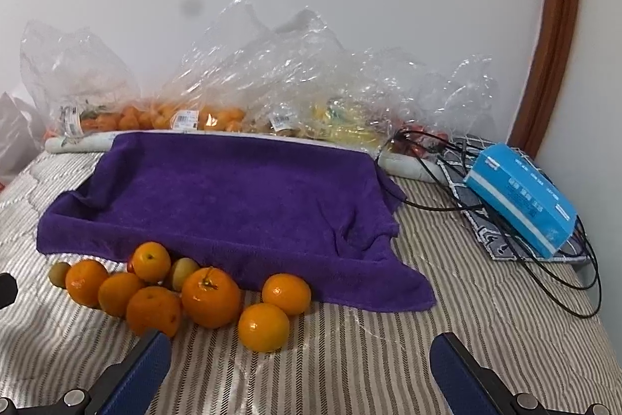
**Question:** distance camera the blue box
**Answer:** about 12.2 inches

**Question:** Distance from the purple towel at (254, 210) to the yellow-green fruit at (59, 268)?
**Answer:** about 8.2 inches

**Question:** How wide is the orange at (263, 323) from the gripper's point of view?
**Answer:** about 1.3 inches

